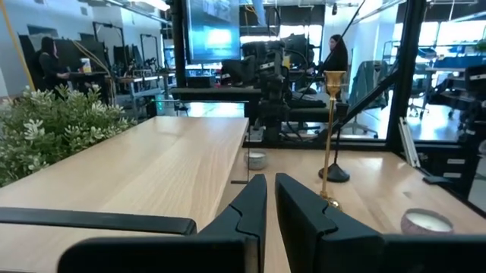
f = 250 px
How far left or right should I steer the arm to line up with the gold cup at pixel (332, 75)? Use a full sentence.
Answer:
The arm's lateral step to align the jaws with the gold cup at pixel (332, 75) is 12.4cm to the right.
I need to point straight at the white candle at pixel (430, 223). How much left/right, how much up/down? Use a full sentence.
Answer:
In the wrist camera view, aligning the jaws with the white candle at pixel (430, 223) takes a move of 26.2cm to the right and 18.3cm down.
How far must you still advance to be level with the white candle at pixel (430, 223)? Use a full sentence.
Answer:
The axial distance from the jaws to the white candle at pixel (430, 223) is 19.7cm.
how far ahead of the gripper tips is the gold cup at pixel (332, 75) along its axis
Use a full sentence.
Answer:
To be level with the gold cup at pixel (332, 75), the gripper must still advance 29.1cm.
